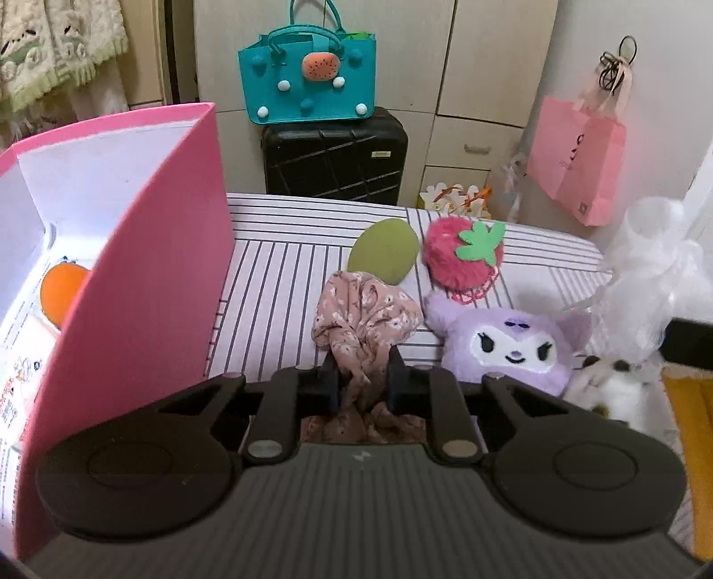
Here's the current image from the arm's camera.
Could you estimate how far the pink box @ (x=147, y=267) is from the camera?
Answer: about 0.10 meters
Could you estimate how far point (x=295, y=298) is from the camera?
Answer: about 0.21 meters
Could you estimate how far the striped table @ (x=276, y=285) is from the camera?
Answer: about 0.21 meters
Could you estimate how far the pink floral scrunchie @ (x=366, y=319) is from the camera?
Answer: about 0.15 meters
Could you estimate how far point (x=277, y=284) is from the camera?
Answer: about 0.21 meters
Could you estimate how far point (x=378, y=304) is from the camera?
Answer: about 0.16 meters
